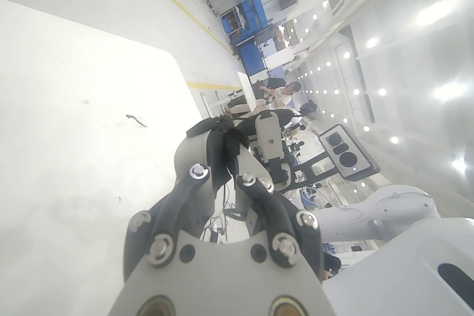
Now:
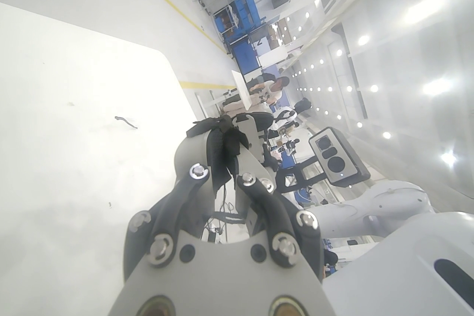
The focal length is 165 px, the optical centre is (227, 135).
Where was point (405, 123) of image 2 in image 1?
[413, 128]
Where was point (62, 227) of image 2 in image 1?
[73, 219]
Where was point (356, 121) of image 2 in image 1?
[363, 125]
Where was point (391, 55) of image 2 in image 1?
[401, 58]
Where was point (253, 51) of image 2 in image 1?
[259, 52]
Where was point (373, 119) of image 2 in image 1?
[381, 123]
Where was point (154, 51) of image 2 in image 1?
[163, 52]
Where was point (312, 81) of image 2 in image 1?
[318, 84]
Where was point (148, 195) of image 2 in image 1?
[154, 192]
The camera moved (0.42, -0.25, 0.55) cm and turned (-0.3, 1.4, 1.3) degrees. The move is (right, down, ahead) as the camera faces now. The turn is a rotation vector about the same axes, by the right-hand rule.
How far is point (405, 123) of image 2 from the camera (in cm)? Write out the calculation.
Same point in image 1: (413, 128)
Lens distortion: small
Corrected for the turn = (413, 128) rotated by (0.3, -1.4, -1.3) degrees = (404, 123)
Disparity in x = 404 - 405 = -1 px, too small to triangulate
Depth by eye: about 549.5 cm
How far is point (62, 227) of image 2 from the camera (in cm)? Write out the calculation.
Same point in image 1: (73, 219)
Lens distortion: small
Corrected for the turn = (73, 219) rotated by (0.3, -1.4, -1.3) degrees = (68, 223)
Disparity in x = 68 - 62 = 6 px, too small to triangulate
Depth by eye: about 25.1 cm
